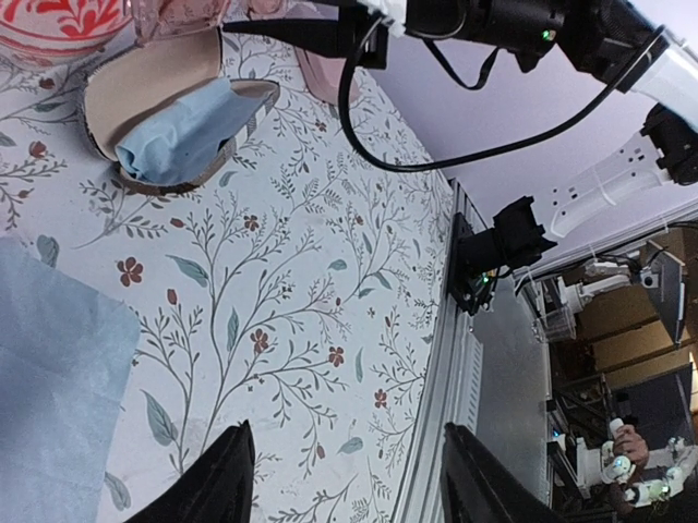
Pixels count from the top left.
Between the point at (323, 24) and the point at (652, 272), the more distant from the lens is the point at (652, 272).
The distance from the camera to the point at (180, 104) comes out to 226 mm.
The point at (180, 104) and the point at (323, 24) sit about 117 mm from each other.
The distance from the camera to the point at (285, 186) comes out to 314 mm.
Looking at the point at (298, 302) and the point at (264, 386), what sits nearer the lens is the point at (264, 386).
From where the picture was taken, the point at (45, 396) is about 127 mm away.
